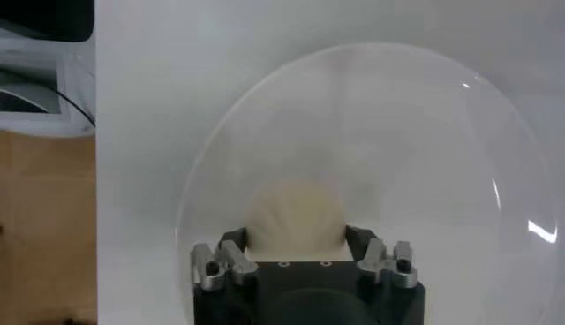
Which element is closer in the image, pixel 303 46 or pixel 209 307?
pixel 209 307

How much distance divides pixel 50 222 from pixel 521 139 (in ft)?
4.14

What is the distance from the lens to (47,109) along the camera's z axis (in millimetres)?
698

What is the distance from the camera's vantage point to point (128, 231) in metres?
0.22

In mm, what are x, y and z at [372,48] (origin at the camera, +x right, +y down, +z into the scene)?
(70, -96, 232)

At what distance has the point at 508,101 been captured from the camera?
0.26m

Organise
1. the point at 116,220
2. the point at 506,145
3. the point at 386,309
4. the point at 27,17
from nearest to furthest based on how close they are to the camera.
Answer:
the point at 386,309 < the point at 116,220 < the point at 506,145 < the point at 27,17

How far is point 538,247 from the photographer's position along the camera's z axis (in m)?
0.26

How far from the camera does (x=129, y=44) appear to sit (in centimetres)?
22.0

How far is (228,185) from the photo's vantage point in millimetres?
225

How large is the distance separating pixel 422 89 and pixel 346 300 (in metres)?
0.18

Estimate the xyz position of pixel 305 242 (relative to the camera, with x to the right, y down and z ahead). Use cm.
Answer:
(1.6, 5.8, 22.8)

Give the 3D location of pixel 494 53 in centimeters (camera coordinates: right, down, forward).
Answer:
(18.6, -10.1, 25.4)

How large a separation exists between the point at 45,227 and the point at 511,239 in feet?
4.13

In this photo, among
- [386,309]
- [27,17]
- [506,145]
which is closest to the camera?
[386,309]

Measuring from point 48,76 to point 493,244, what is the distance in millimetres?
926

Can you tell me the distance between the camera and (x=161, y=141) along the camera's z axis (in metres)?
0.23

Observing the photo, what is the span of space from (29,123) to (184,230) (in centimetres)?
75.7

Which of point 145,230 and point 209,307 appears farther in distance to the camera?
point 145,230

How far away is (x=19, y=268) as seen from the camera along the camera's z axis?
979 millimetres

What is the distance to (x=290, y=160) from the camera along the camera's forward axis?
23.2cm

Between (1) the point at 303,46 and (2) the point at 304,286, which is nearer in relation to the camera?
(2) the point at 304,286
